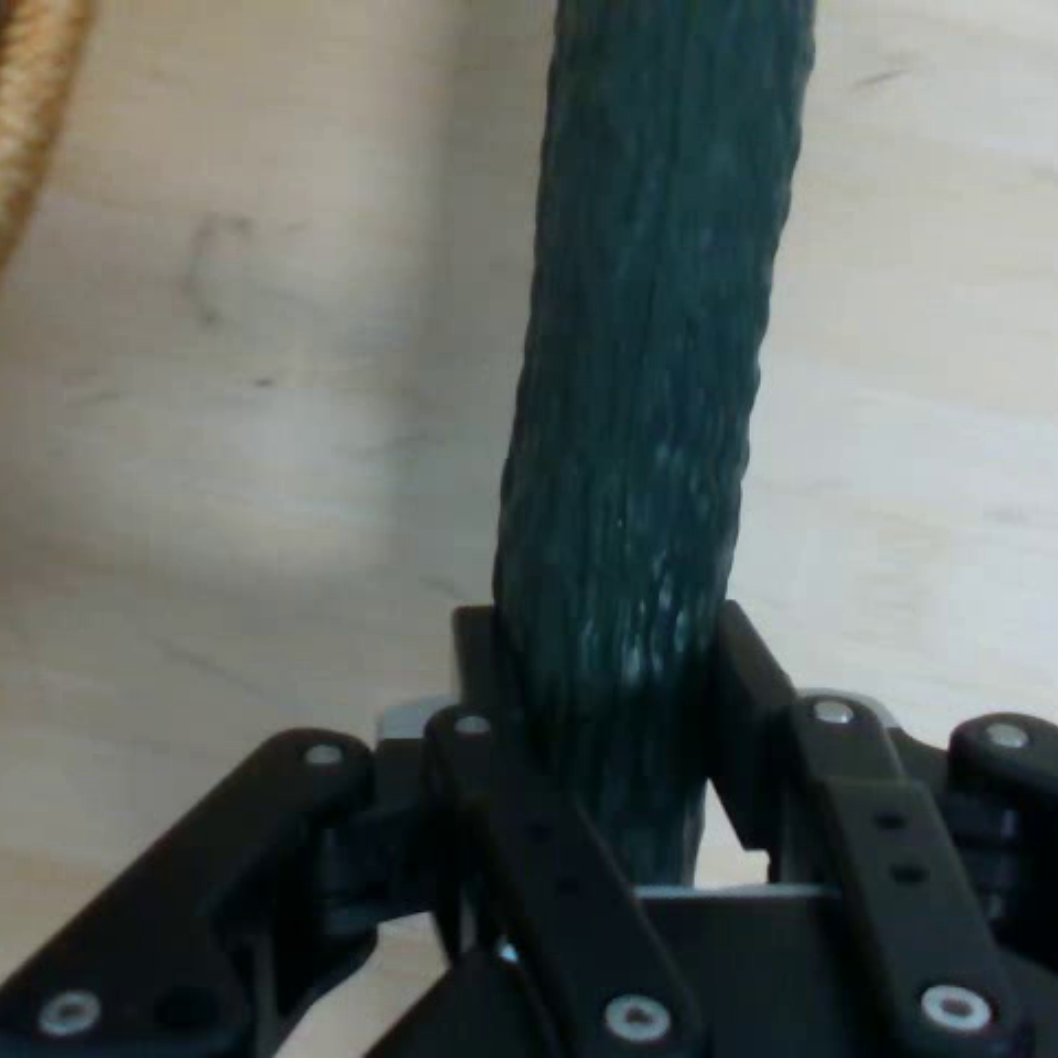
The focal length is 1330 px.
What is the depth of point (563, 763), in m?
0.175
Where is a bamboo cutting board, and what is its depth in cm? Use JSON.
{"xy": [230, 439], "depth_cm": 23.6}
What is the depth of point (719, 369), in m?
0.169
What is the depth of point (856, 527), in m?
0.237
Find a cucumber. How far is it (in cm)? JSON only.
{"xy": [649, 375], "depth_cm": 16.7}
